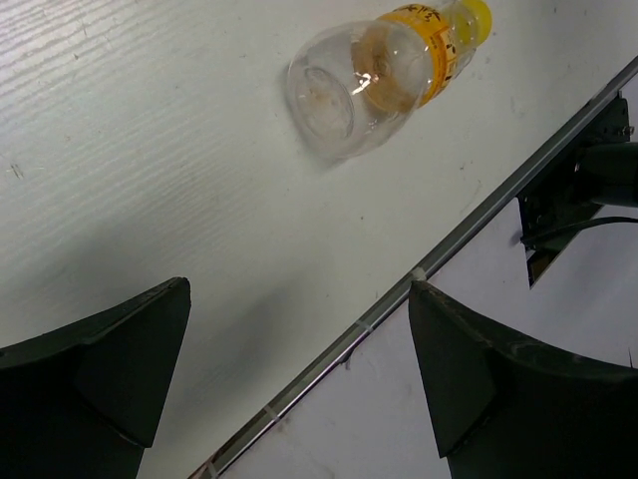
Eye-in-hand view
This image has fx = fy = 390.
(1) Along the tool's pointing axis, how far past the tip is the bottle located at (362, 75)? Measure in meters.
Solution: about 0.132m
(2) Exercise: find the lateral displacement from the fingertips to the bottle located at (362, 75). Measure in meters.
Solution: right: 0.033m
